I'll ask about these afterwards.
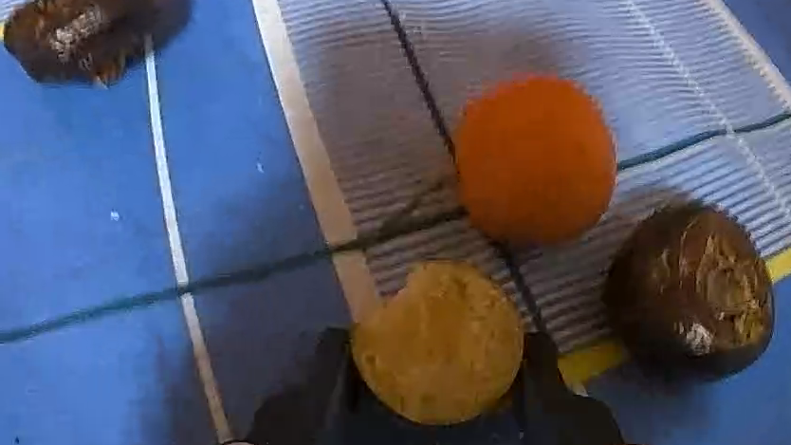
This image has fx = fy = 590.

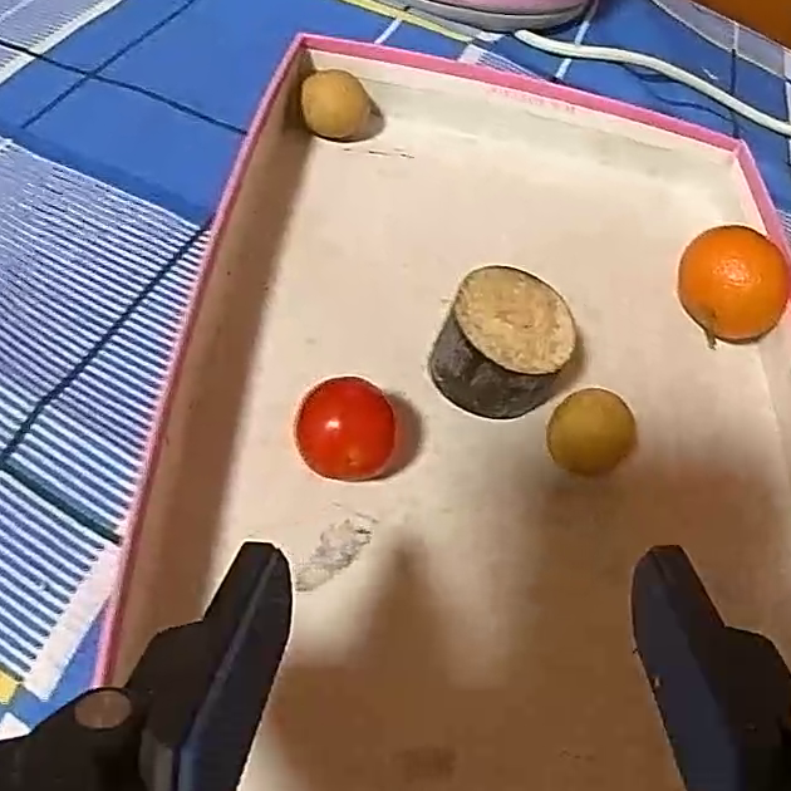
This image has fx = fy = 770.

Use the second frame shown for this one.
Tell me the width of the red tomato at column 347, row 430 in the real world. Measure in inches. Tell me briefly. About 1.0 inches, judging by the image.
